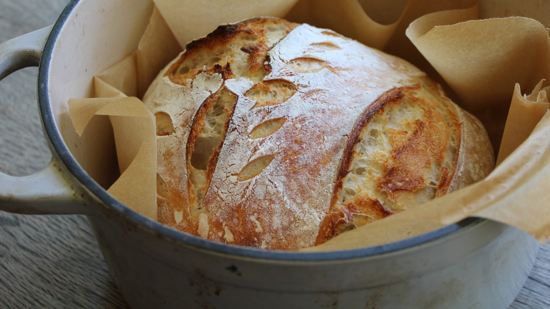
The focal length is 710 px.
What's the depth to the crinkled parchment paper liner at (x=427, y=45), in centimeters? Roughly 34.9 centimeters.
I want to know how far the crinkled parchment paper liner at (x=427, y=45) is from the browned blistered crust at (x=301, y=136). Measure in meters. Roughly 0.081 meters.
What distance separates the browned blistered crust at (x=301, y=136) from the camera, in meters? Roughly 0.320 meters.
